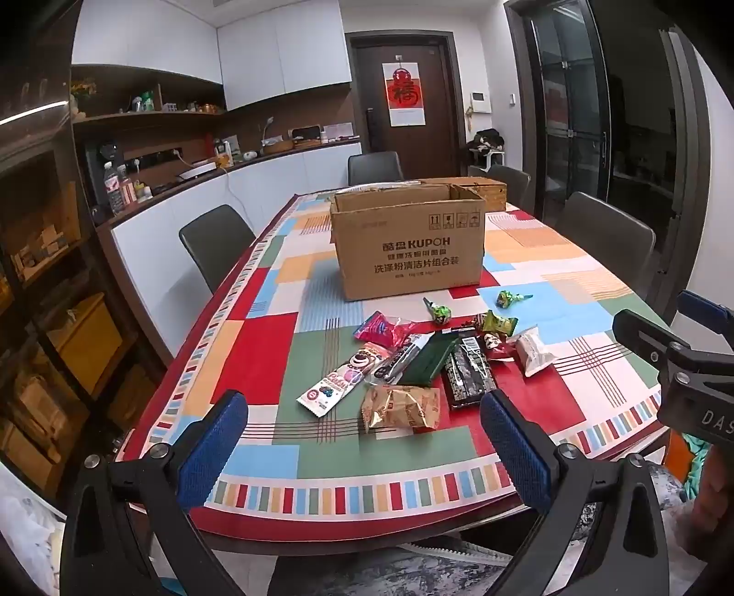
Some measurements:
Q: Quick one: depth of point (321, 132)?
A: 200.9 centimeters
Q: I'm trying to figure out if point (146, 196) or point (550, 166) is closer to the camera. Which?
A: point (146, 196)
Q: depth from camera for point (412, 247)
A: 40.4 centimeters
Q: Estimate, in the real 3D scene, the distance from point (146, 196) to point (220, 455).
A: 162.9 centimeters
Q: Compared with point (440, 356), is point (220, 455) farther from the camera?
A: no
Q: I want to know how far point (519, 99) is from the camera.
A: 142.8 centimeters
